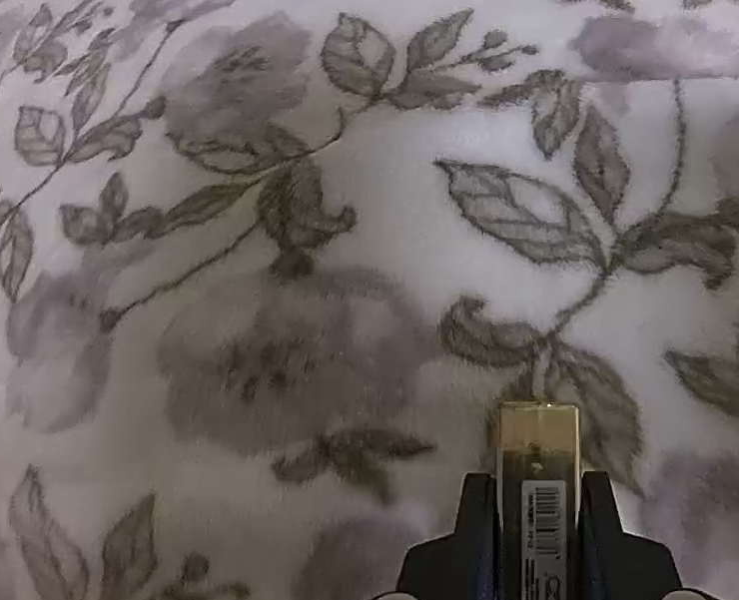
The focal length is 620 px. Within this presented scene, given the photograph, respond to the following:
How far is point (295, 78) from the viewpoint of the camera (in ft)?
0.71

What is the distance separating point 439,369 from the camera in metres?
0.16

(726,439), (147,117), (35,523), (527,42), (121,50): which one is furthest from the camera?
(121,50)

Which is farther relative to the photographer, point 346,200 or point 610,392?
point 346,200

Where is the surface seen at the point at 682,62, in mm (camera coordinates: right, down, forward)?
(105, -87, 185)

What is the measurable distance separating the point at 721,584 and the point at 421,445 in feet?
0.27

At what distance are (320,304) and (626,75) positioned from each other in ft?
0.41

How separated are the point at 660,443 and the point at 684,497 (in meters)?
0.01

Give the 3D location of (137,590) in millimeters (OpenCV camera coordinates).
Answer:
(-68, 76, 147)

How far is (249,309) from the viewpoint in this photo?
0.18 m

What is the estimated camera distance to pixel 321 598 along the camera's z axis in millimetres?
137

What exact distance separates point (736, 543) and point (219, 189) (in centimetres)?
18.4

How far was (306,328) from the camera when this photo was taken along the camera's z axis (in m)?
0.17

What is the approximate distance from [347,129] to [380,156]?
0.059 feet

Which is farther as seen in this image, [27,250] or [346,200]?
[27,250]

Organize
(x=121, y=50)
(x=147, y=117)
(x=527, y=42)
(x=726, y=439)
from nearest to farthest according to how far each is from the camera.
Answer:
(x=726, y=439) < (x=527, y=42) < (x=147, y=117) < (x=121, y=50)

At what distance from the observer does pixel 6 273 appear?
8.23 inches

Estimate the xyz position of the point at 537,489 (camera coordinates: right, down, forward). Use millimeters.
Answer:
(28, 33, 100)

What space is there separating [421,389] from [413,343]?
13mm

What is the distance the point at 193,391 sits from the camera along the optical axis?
169mm

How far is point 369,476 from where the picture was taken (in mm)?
148

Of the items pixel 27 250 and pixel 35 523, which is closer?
pixel 35 523

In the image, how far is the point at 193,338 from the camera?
176mm
